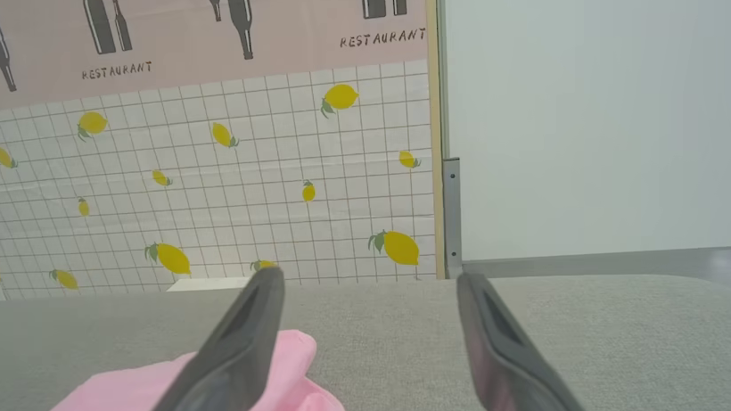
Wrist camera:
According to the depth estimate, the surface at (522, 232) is 1126 millimeters from the camera.
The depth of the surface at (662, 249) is 1108 millimeters.
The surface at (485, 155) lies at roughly 1075 millimeters from the camera.
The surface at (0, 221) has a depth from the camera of 1144 millimeters.
